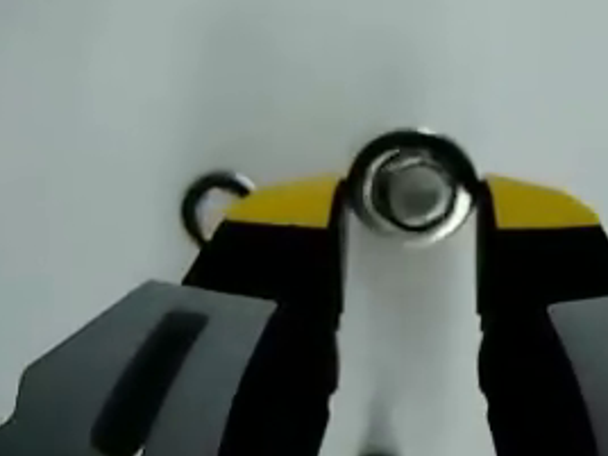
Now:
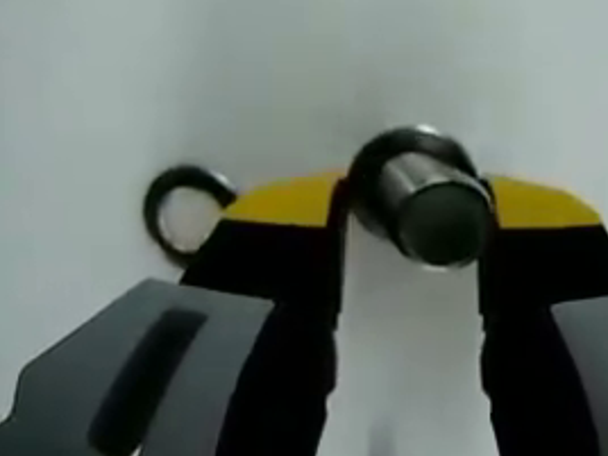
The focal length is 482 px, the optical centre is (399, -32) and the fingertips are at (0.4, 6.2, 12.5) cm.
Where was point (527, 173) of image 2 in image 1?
[524, 175]
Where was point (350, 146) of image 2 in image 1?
[352, 148]
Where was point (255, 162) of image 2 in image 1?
[274, 169]
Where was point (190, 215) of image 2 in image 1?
[219, 211]
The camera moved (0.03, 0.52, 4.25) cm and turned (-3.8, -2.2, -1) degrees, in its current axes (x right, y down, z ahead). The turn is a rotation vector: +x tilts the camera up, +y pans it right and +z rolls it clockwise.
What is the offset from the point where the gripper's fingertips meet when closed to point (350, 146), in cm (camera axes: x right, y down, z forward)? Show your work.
Match in image 1: (352, 148)
Lens distortion: too large to triangulate
Estimated depth ≈ 13.8 cm
Right of the camera ≈ -1.5 cm
Down from the camera ≈ 5.4 cm
Offset = (right, down, depth) - fingertips = (-1.5, 5.4, 13.8) - (0.4, 6.2, 12.5) = (-1.9, -0.8, 1.3) cm
Between the fingers? maybe
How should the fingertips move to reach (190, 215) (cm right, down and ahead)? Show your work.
Match in image 1: (219, 211)
Lens distortion: large, but it has little effect on this depth
Corrected for the turn = (219, 211) rotated by (3.8, 2.2, 1) degrees = (241, 166)
Parallax in x = 241 - 190 = 51 px
Pixels from centre = 241 - 399 = -158 px
Depth = (focal length · move right - pixels from centre · move ahead) / parallax = (482 · 0.03 - (-158) · 4.25) / 51 = (14.46 - (-671.5)) / 51 = 685.96 / 51 = 13.5 cm
Right of the camera ≈ -7.0 cm
Down from the camera ≈ 8.3 cm
Offset = (right, down, depth) - fingertips = (-7.0, 8.3, 13.5) - (0.4, 6.2, 12.5) = (-7.4, 2.1, 1.0) cm
Between the fingers? no
